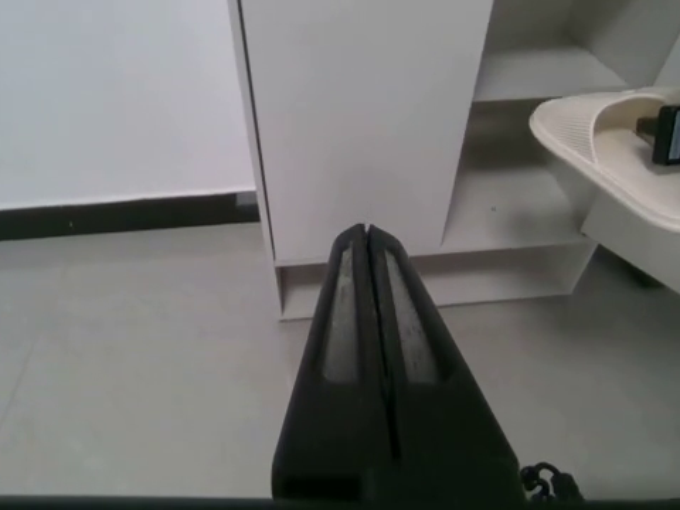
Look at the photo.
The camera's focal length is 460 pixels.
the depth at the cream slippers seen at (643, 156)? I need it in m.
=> Around 0.384 meters
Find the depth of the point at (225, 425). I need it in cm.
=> Around 62.4 centimeters
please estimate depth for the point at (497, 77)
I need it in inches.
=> Around 23.7 inches
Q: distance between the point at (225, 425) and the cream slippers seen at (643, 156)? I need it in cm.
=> Around 57.1 centimeters
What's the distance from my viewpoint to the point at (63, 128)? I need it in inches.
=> Around 28.4 inches
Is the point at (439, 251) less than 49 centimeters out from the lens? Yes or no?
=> No
